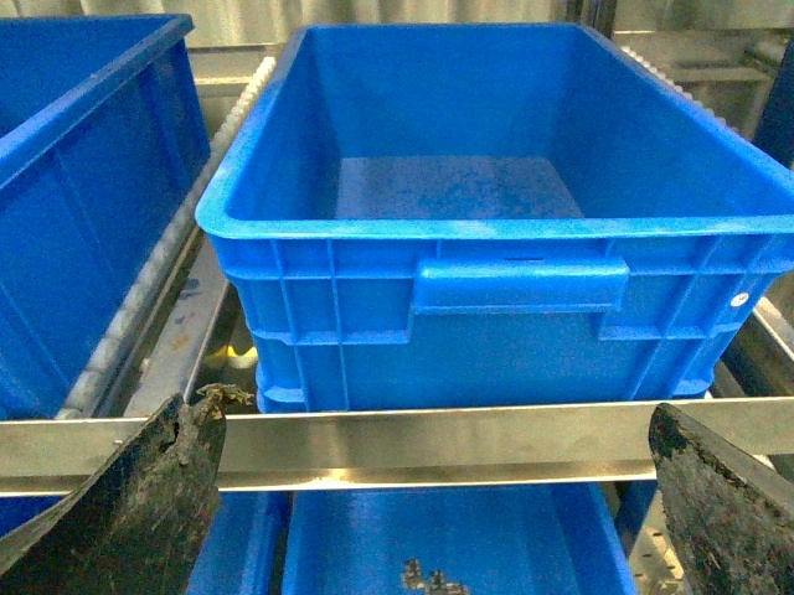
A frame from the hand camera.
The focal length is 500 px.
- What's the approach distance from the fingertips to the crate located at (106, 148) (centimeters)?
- 34.4 cm
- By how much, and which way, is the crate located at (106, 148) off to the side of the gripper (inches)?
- left: 10.0 in
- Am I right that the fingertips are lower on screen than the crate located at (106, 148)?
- yes
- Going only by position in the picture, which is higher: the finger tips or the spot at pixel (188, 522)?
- the finger tips
